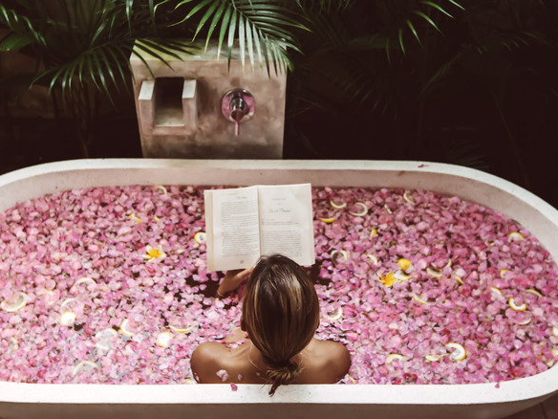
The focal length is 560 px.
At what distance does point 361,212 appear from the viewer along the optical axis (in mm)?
2361

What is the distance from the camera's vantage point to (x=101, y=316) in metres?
2.01

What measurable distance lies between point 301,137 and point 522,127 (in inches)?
48.2

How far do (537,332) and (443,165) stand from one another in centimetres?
74

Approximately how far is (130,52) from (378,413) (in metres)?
1.65

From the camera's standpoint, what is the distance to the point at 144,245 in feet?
7.34

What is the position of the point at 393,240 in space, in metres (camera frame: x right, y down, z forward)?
(0.47, 0.13, 2.32)

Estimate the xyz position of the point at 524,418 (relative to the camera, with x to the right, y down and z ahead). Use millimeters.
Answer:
(887, 758, 2068)

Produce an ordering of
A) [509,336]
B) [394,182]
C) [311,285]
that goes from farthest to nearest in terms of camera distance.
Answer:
1. [394,182]
2. [509,336]
3. [311,285]

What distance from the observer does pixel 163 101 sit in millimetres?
2241

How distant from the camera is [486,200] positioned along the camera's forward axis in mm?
2356

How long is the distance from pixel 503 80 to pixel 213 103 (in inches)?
47.8

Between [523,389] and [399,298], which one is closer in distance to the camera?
[523,389]

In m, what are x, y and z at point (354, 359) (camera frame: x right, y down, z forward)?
(0.26, 0.52, 1.94)

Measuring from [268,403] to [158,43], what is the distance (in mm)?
1349

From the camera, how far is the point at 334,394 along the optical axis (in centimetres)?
161

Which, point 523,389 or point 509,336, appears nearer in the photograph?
point 523,389

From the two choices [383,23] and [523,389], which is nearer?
[523,389]

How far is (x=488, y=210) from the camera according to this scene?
7.77 ft

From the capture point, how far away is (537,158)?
9.74ft

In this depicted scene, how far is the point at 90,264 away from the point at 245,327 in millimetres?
945

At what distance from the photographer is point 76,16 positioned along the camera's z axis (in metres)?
2.17

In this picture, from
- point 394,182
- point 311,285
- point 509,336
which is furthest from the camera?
point 394,182
